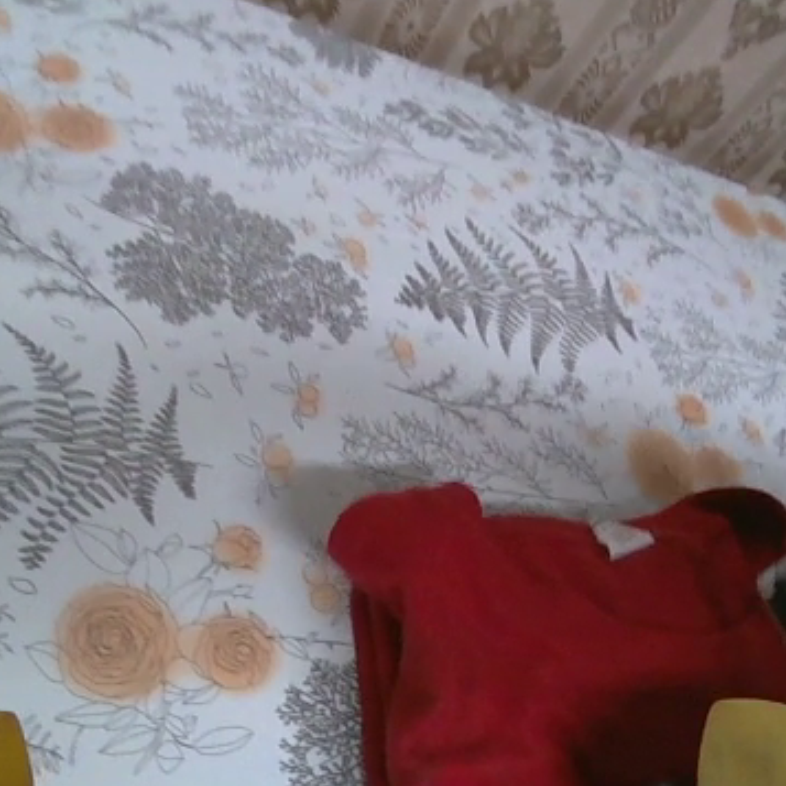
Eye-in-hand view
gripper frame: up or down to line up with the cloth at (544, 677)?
down
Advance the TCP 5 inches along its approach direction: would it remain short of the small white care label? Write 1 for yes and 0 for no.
1
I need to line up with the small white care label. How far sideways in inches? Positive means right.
4.4
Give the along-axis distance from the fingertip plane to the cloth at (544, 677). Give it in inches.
6.6
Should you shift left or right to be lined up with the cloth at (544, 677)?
right
